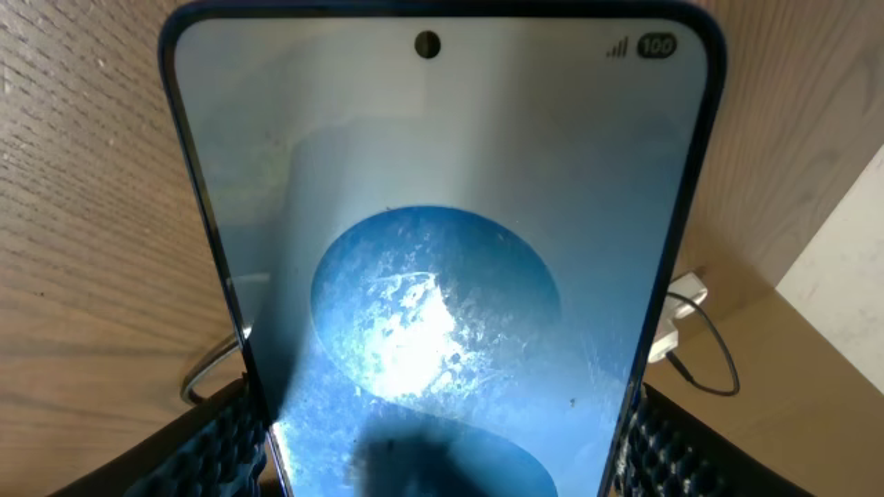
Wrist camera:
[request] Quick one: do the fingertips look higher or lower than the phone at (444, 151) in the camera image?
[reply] lower
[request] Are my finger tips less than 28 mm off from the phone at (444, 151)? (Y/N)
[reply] N
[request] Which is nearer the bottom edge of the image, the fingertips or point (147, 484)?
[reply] point (147, 484)
